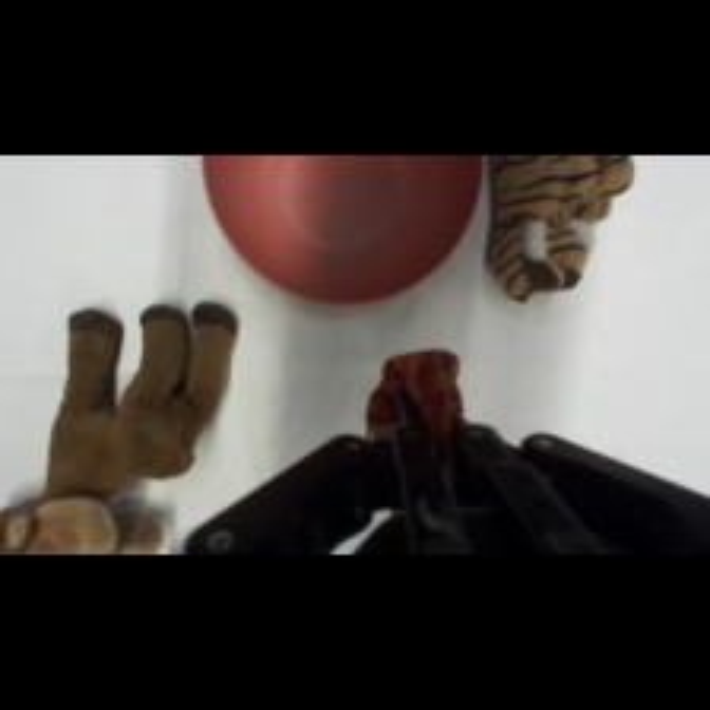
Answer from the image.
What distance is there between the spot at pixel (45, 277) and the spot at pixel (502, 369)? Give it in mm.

Somewhere around 371 mm.

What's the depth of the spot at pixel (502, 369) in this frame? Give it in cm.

Roughly 32.6 cm from the viewpoint.

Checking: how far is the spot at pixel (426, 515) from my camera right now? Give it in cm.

7.8 cm, roughly.

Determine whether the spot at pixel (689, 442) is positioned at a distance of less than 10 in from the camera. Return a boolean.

False

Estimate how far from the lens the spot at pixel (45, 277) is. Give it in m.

It's roughly 0.294 m from the lens.

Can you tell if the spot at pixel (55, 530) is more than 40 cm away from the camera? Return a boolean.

False

